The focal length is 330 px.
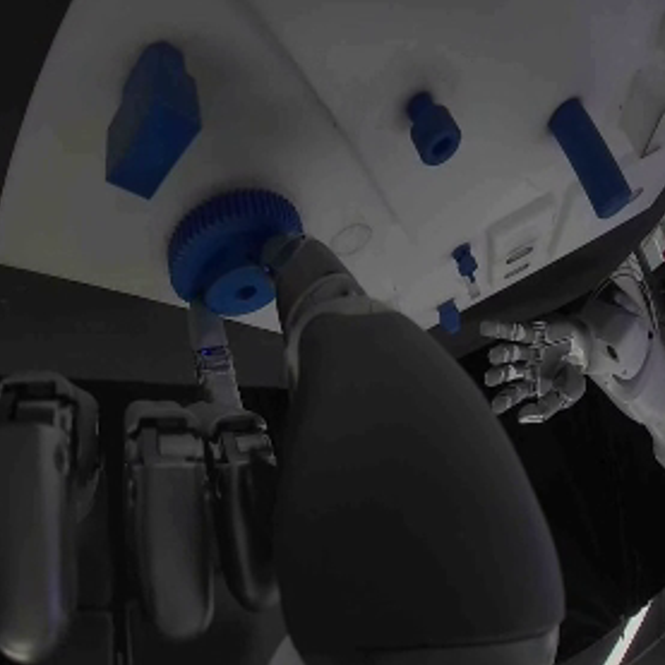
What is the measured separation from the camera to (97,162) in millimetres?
77

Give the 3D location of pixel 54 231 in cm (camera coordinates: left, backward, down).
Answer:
(9.9, -8.8, -3.2)

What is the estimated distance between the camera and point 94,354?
0.583 ft

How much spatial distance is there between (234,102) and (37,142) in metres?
0.06

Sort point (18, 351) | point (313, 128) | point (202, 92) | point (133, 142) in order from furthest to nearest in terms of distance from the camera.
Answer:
point (18, 351)
point (313, 128)
point (202, 92)
point (133, 142)

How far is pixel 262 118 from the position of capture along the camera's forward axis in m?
0.10

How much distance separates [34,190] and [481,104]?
149 millimetres

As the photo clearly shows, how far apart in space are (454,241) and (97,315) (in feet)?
0.75

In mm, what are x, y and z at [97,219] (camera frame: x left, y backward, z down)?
(83, -95, -35)

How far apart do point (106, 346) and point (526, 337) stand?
0.44 m

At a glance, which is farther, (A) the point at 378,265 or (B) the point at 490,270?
(B) the point at 490,270

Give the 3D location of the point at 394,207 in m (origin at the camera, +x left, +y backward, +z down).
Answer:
(-0.028, -0.137, -0.043)

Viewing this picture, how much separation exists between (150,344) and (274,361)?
0.438 feet

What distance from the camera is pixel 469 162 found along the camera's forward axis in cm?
12.4

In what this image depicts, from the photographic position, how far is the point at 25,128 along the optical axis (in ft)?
0.19

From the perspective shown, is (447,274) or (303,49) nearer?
(303,49)

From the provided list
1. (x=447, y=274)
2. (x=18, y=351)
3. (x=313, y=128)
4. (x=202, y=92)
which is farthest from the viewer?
(x=447, y=274)

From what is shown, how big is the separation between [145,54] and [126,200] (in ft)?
0.15

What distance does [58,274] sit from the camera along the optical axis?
0.10 m

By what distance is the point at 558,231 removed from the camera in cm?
24.4

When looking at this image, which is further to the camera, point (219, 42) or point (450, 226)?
point (450, 226)

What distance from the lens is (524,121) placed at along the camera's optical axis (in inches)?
4.26

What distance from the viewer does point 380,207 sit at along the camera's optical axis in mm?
158
